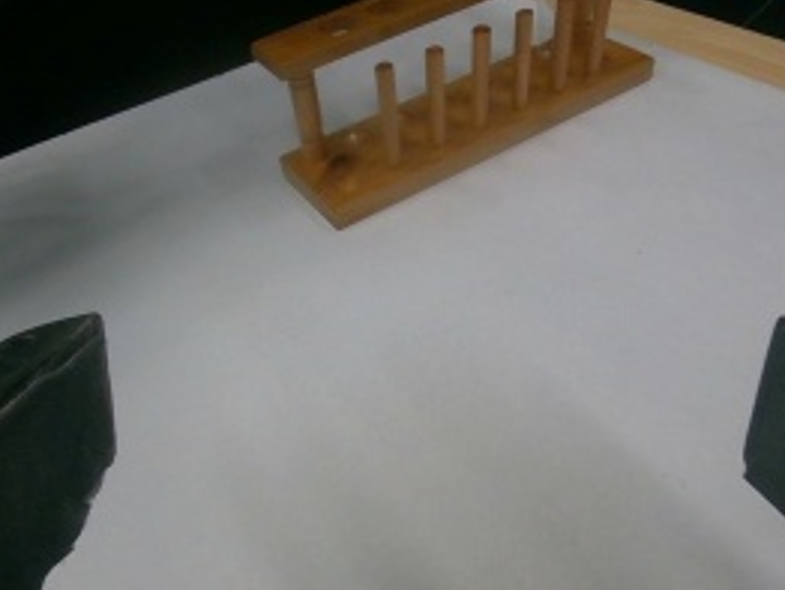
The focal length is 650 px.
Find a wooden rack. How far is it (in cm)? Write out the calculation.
Pixel: (364, 166)
Edge pixels: (301, 133), (607, 18)
Size in the image = √((607 - 301)² + (133 - 18)²) = 327 px
Real size ≈ 19.7 cm
Distance from the camera = focal length · real size / size in the image = 650 · 19.7 / 327 = 39.2 cm
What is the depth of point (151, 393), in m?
0.291
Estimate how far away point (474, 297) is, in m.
0.307
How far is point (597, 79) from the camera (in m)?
0.400
